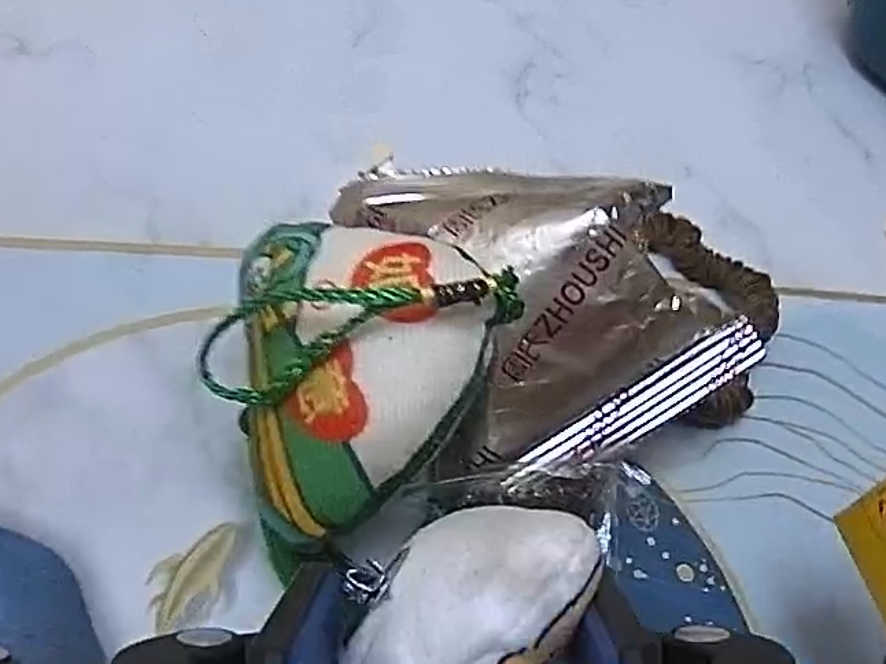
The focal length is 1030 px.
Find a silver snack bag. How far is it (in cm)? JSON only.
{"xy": [595, 361], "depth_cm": 25.7}
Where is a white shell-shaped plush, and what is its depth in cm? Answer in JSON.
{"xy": [488, 590], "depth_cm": 12.7}
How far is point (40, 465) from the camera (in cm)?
24.7
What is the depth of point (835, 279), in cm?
37.4
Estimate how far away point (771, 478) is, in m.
0.308
